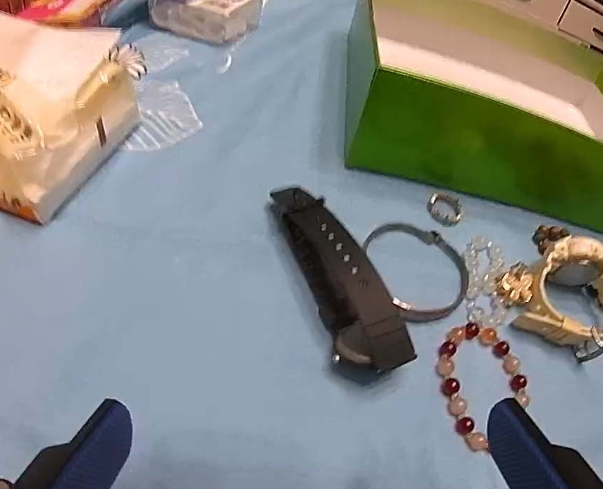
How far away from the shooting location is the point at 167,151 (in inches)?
9.62

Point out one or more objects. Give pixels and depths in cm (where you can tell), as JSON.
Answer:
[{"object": "tissue pack", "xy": [27, 135], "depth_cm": 17.9}, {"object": "open green box", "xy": [492, 142], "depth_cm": 23.1}, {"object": "clear bead bracelet", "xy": [485, 276]}, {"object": "black watch", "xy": [344, 283], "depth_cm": 17.5}, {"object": "small ring", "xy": [446, 207]}, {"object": "silver bangle", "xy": [421, 276]}]

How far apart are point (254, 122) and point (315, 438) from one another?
195 millimetres

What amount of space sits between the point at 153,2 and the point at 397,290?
31.5 cm

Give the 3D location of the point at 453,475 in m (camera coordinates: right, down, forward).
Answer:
(0.066, 0.099, 0.159)

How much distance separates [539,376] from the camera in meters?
0.195

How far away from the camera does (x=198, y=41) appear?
1.079 ft

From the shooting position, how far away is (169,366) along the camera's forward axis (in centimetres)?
17.0

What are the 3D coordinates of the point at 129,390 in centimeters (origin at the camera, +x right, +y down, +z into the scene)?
(-7.1, 5.9, 16.1)

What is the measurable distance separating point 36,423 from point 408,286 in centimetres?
18.7

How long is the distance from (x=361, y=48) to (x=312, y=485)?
0.846 ft

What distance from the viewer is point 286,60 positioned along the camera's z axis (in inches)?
12.90

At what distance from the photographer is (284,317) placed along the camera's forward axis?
193 millimetres

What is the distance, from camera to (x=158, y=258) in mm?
201

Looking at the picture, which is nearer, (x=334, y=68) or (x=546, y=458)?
(x=546, y=458)

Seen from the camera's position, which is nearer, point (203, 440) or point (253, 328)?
point (203, 440)

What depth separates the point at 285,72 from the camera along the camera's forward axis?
0.317m

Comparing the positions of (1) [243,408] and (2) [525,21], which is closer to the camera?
(1) [243,408]
